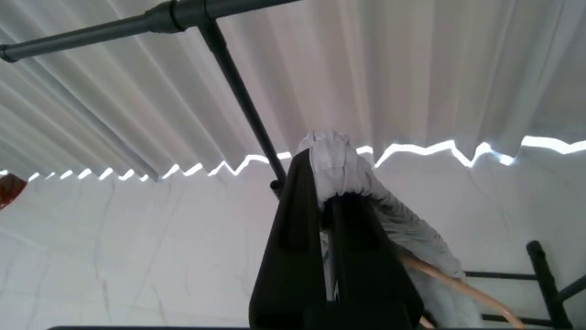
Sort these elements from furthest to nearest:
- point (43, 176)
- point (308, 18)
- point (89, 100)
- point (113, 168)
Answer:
point (43, 176) → point (113, 168) → point (89, 100) → point (308, 18)

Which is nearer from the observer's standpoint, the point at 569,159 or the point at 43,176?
the point at 569,159

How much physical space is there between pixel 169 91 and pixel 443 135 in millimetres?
1268

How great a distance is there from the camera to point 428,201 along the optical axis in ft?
4.26

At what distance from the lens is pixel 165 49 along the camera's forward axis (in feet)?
3.84

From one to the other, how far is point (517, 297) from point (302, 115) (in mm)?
1078

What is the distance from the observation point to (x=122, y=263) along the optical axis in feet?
5.08

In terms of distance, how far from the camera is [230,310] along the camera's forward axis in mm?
1255

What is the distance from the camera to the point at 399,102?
1.27 metres

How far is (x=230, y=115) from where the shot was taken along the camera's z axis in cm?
147.5

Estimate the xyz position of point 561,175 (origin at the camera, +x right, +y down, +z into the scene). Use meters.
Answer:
(1.112, 0.042, 1.212)

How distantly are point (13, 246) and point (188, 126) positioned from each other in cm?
147.0

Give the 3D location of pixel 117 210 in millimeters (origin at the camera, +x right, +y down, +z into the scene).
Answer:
(-1056, 273, 1781)

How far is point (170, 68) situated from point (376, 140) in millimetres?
963

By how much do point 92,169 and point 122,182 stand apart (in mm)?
233

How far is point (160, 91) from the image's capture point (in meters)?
1.34

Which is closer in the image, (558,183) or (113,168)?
(558,183)

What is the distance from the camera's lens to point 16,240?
187.3 centimetres

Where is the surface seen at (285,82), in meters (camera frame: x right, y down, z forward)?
(-0.029, -0.352, 1.254)

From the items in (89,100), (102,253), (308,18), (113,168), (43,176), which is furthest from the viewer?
(43,176)

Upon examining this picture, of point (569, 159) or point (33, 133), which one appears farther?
point (33, 133)

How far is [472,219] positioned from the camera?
3.962 feet

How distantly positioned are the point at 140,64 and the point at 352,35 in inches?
34.19
